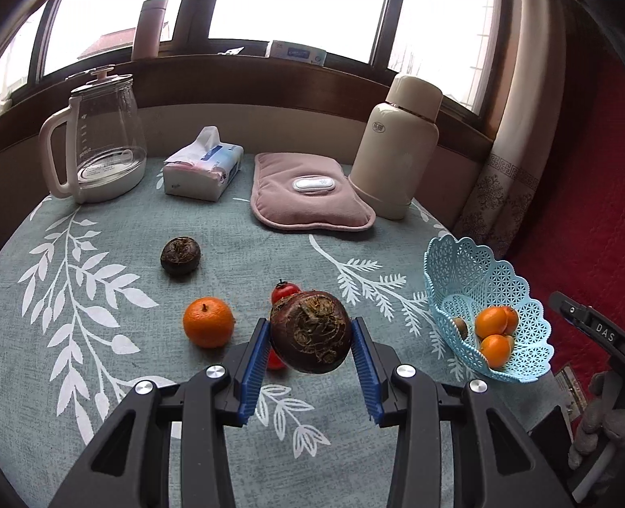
Prompt: From the camera's point of view, which is nearer: the spot at pixel (275, 82) or the spot at pixel (310, 361)?
Response: That would be the spot at pixel (310, 361).

Prompt: Please estimate how far the spot at pixel (309, 448) lies from the spot at pixel (275, 82).
Response: I'd say 23.5 inches.

Prompt: How far away does the spot at pixel (277, 275) sit from the point where this was shot?
Response: It's about 9.9 inches away.

Prompt: How much distance separates the camera from the spot at pixel (309, 448)?
Response: Estimated at 5.2 inches.

Prompt: At what distance from the camera does the spot at pixel (231, 86) appear?
Response: About 16.5 inches from the camera.

Prompt: Distance from camera to the spot at pixel (229, 296): does it exceed 10 inches? (yes/no)
Response: No.

